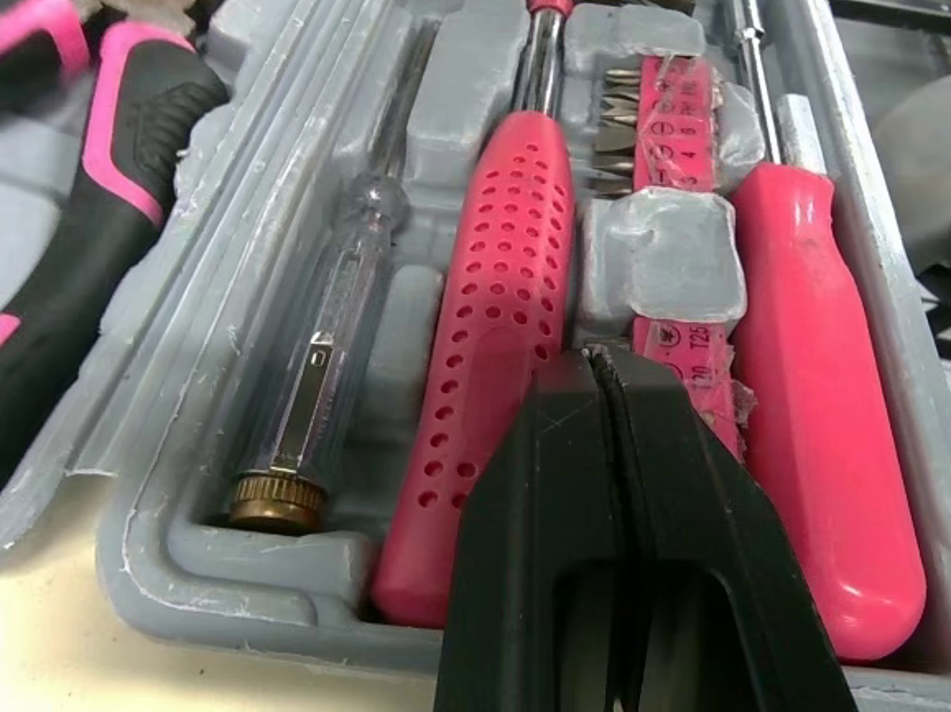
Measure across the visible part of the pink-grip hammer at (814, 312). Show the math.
Real size ≈ 2.1 cm
Edges: (736, 330), (860, 302)
Size in pixels = √((860 − 736)² + (330 − 302)²) = 127 px
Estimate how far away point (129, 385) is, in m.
0.089
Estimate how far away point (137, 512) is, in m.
0.080
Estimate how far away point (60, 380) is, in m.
0.095
